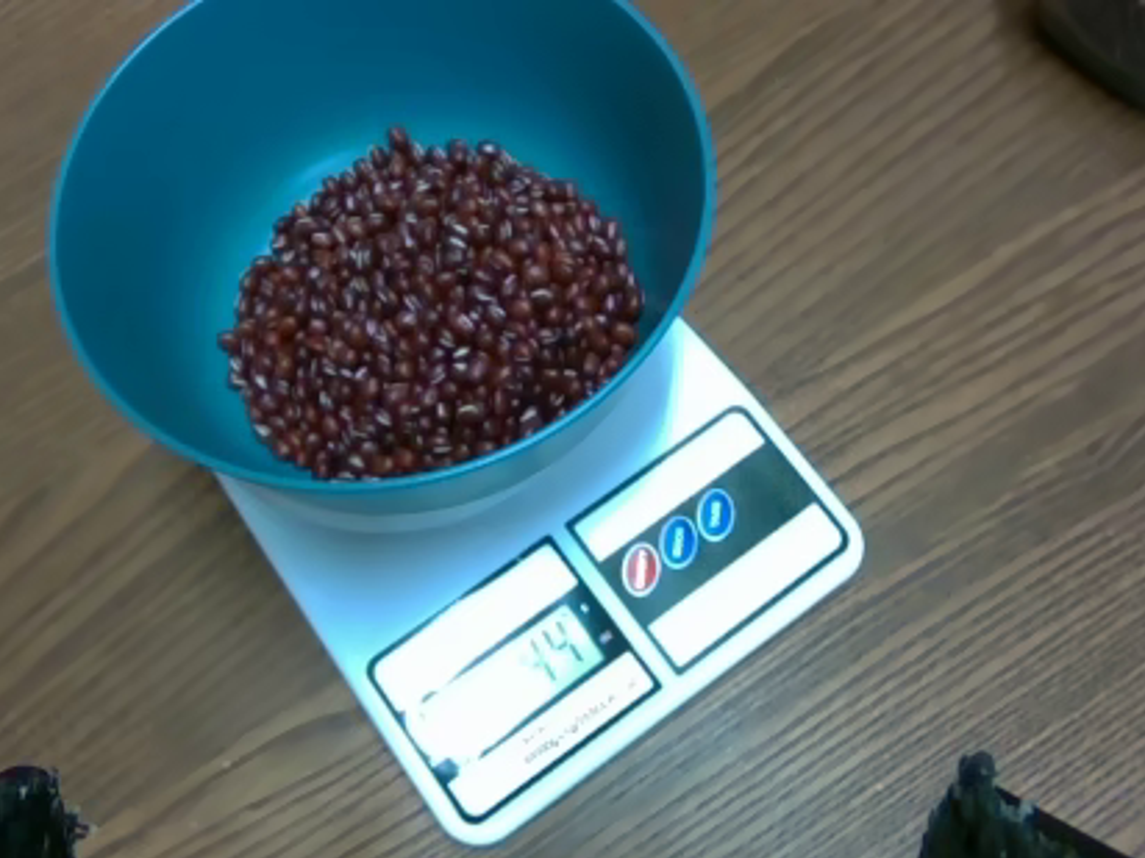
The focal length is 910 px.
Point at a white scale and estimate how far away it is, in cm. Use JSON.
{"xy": [534, 615], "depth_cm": 26.7}
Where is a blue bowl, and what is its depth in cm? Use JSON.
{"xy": [257, 95], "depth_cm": 27.5}
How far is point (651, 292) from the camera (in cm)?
25.2
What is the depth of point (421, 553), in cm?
27.5
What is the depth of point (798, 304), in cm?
31.7
